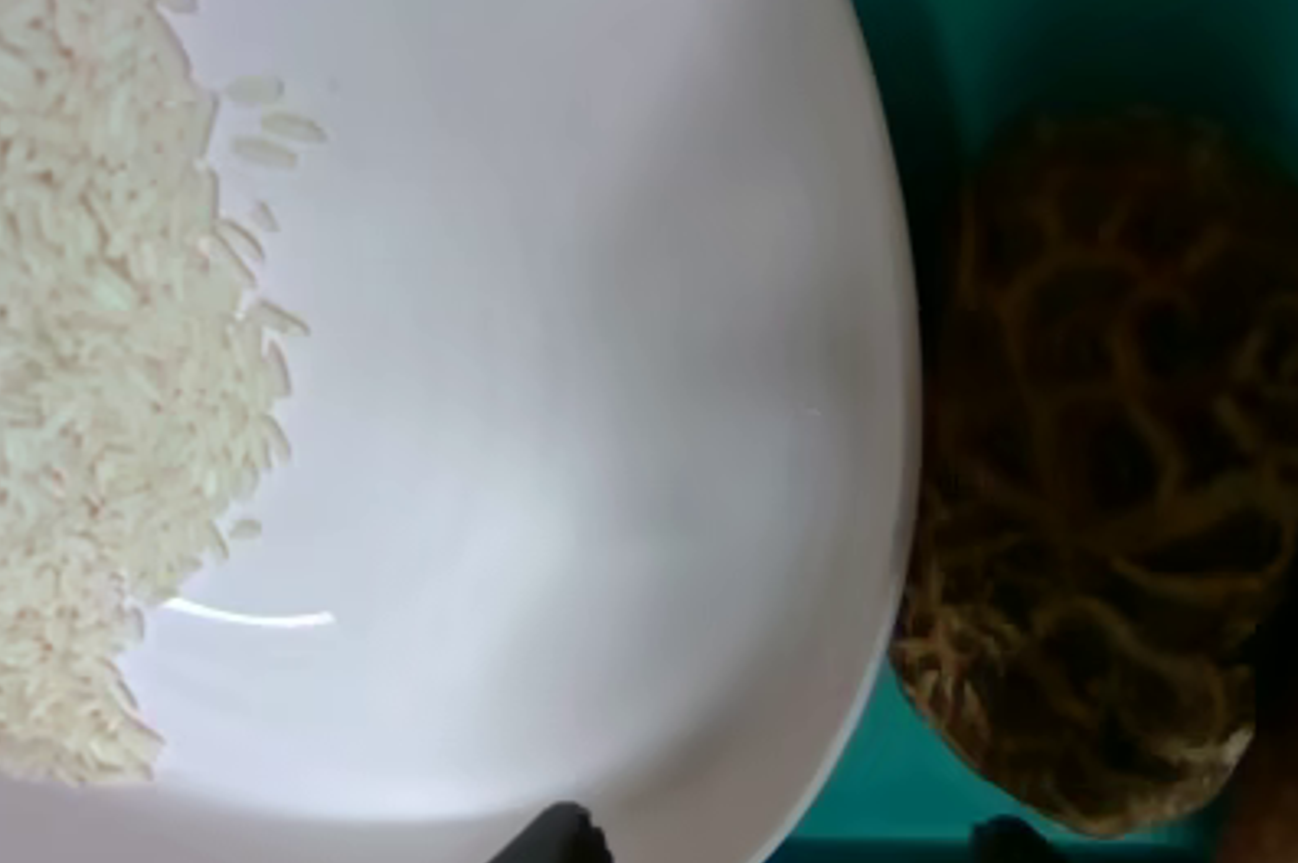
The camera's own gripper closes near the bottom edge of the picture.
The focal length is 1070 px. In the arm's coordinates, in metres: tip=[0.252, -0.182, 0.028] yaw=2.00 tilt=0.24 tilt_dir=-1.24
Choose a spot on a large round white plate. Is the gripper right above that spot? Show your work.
Large round white plate: at (557, 606)
Where the gripper would land: (847, 660)
Error right in the picture: about -0.035 m
Error up in the picture: about 0.003 m
Picture right, in the arm's axes = (cos(yaw), sin(yaw)) = (cos(2.00), sin(2.00)) = (-0.416, 0.909)
Picture up, in the arm's axes = (-sin(yaw), cos(yaw)) = (-0.909, -0.416)
Move = error right * picture right + error up * picture up = -0.035 * (-0.416, 0.909) + 0.003 * (-0.909, -0.416) = (0.012, -0.033) m
Goal = tip + move = (0.252, -0.182) + (0.012, -0.033) = (0.264, -0.215) m
Distance to move = sqrt(0.012^2 + (-0.033)^2) = 0.035 m
Lined up (within 0.02 m)? 0.035 >= 0.02, so no
